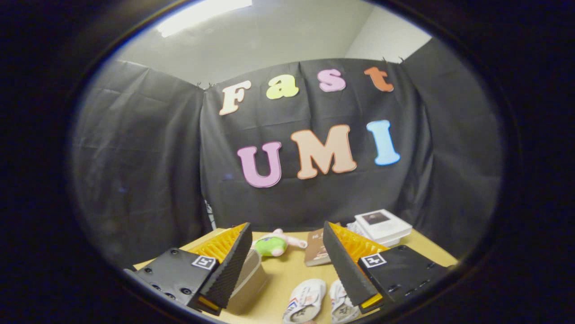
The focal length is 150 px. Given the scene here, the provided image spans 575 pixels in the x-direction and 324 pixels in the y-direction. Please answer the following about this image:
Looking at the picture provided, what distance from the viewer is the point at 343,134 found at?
85.5 cm

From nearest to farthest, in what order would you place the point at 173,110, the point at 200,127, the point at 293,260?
the point at 293,260, the point at 173,110, the point at 200,127

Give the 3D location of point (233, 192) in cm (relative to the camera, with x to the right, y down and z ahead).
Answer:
(-40.5, 19.5, 97.5)

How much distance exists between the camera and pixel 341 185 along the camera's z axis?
0.854 m

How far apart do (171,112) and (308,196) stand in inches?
46.30

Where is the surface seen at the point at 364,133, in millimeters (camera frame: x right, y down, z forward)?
(458, -244, 823)

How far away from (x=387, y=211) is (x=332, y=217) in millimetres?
370

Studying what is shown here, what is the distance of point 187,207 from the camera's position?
799 mm

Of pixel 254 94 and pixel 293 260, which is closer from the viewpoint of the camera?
pixel 293 260

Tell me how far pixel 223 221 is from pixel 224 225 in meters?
0.045

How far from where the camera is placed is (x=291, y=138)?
0.926m

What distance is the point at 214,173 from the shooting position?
3.275 ft

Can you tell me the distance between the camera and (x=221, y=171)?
100.0 cm

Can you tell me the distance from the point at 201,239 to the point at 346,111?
131.0 centimetres

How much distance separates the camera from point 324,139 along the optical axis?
0.881 m

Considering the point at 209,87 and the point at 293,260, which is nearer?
the point at 293,260

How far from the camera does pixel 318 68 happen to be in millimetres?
881

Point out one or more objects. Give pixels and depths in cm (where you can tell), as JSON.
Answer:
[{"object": "table", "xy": [288, 274], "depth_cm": 39.2}, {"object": "storage box", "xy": [251, 281]}]
